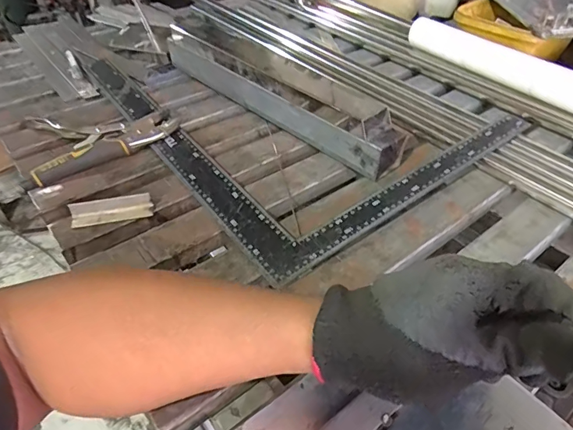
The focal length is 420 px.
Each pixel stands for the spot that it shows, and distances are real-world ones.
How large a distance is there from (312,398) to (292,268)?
0.126 metres

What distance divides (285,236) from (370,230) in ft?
0.292

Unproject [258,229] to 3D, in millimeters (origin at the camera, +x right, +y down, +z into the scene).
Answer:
(-28, 15, 447)

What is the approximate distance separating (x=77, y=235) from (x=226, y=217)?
15.3 cm

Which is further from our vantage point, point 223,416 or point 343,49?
point 343,49

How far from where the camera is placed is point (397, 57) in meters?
0.774

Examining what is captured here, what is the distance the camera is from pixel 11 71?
78.4 centimetres

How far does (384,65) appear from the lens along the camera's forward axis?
76.9cm

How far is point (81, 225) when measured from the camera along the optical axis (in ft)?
1.537

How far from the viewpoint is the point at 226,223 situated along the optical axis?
453mm

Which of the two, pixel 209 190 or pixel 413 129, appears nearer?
pixel 209 190

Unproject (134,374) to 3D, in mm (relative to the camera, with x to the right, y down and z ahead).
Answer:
(-98, 104, 282)

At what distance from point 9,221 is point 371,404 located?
1845 mm

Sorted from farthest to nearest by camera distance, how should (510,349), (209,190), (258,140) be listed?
(258,140) → (209,190) → (510,349)

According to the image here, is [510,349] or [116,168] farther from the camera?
[116,168]

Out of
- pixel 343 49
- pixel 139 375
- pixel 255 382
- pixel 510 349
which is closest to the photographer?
pixel 510 349

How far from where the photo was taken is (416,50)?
74.4 cm

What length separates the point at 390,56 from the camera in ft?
2.574

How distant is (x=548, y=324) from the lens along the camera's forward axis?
22.2 centimetres

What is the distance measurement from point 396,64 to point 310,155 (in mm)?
335

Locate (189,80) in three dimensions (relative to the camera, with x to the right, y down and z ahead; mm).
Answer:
(-160, -224, 717)

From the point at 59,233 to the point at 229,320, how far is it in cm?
27.0

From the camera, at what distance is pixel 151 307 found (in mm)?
288
